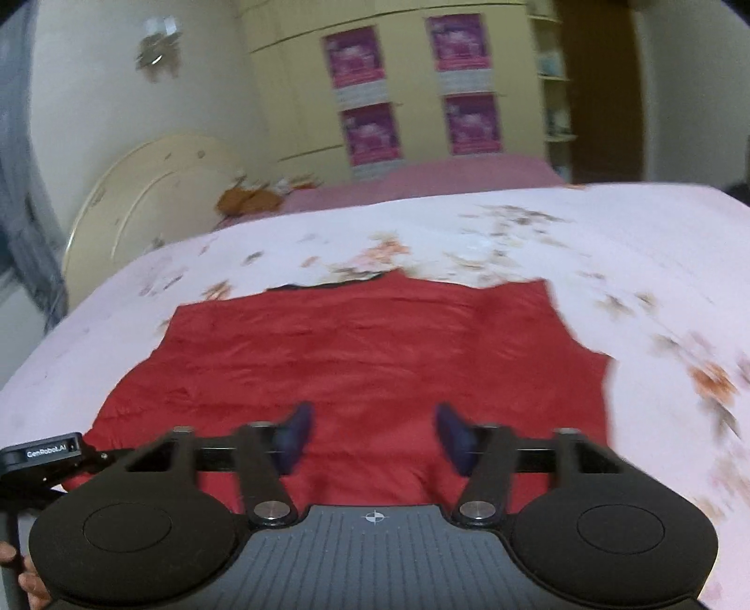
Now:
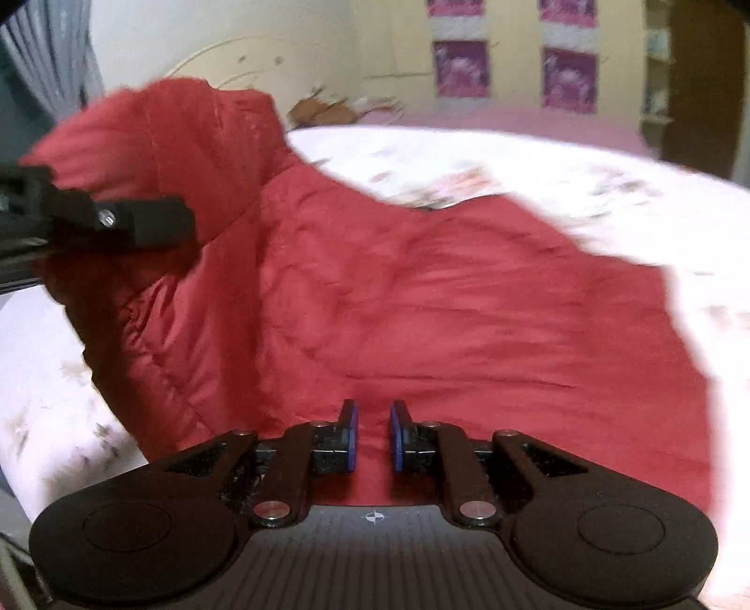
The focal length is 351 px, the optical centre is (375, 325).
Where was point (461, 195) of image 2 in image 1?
[380, 265]
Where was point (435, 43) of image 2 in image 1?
[343, 114]
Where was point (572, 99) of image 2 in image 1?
[478, 140]
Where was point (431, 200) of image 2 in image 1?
[355, 275]
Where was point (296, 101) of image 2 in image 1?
[222, 193]
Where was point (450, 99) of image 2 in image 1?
[364, 165]
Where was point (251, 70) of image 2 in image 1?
[177, 166]
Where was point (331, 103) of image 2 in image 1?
[254, 190]
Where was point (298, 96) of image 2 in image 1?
[223, 188]
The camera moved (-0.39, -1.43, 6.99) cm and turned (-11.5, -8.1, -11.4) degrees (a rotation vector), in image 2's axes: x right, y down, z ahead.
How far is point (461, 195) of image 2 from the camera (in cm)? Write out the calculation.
Match in image 1: (380, 265)
Lens distortion: too large to triangulate
Depth by eye ~ 39.7 cm
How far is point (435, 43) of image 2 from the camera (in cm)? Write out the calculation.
Match in image 1: (343, 114)
Lens distortion: too large to triangulate
Depth by eye ~ 183.1 cm
